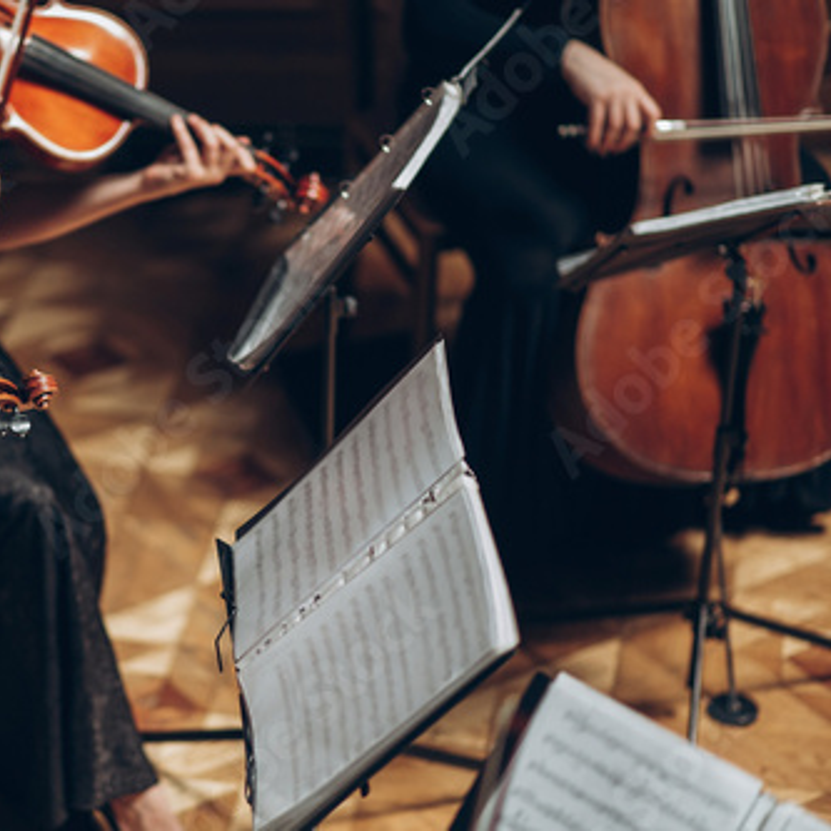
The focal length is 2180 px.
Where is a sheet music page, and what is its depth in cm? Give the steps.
Location: (345, 497)
Edges: (233, 642), (447, 385)
Size in the image = √((447 − 233)² + (642 − 385)²) = 334 px
True size ≈ 28.0 cm
Distance from the camera = focal length × true size ÷ size in the image = 2180 × 28.0 ÷ 334 = 182.8 cm
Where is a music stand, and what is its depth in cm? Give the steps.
Location: (348, 233)
Edges: (248, 373), (517, 8)
Size in the image = √((517 − 248)² + (373 − 8)²) = 453 px
True size ≈ 41.4 cm
Distance from the camera = focal length × true size ÷ size in the image = 2180 × 41.4 ÷ 453 = 199.2 cm
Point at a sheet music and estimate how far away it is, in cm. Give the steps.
Location: (375, 660)
Edges: (255, 814), (490, 535)
Size in the image = √((490 − 255)² + (814 − 535)²) = 365 px
True size ≈ 28.2 cm
Distance from the camera = focal length × true size ÷ size in the image = 2180 × 28.2 ÷ 365 = 168.4 cm
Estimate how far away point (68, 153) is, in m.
2.287
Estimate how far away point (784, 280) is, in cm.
252.1
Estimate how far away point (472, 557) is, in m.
1.643
